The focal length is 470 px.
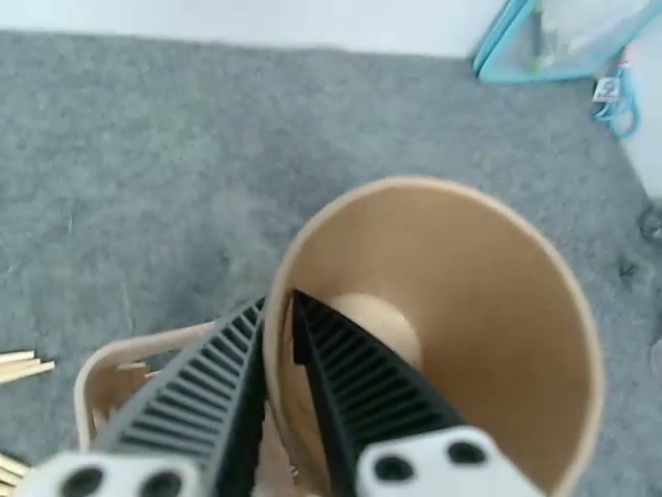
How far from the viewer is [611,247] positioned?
0.437 metres

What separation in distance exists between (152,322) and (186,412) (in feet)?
0.705

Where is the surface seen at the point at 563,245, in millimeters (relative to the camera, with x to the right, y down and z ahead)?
(212, 1, 416)

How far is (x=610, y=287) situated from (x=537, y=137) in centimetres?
15.1

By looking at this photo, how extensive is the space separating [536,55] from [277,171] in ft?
1.009

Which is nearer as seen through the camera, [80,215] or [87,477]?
[87,477]

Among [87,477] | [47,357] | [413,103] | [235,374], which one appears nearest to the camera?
[87,477]

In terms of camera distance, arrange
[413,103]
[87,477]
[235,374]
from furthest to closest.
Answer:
[413,103] > [235,374] > [87,477]

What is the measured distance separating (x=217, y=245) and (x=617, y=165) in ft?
1.293

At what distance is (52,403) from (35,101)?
0.583 ft

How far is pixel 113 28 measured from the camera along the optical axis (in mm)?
312

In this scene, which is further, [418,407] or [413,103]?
[413,103]

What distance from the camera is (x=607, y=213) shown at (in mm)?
443

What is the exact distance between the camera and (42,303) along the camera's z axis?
268 millimetres

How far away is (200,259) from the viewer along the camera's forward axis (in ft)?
0.993

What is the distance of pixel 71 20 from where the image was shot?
30.2cm

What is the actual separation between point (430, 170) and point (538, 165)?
114mm

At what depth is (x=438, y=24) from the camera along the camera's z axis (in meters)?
0.411

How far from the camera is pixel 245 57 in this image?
34.1 cm

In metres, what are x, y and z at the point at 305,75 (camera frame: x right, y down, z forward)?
(-0.013, -0.129, 0.356)

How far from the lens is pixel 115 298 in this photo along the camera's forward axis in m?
0.282

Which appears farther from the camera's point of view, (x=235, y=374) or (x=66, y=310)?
(x=66, y=310)

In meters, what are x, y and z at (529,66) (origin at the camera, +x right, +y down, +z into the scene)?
(0.202, -0.174, 0.462)
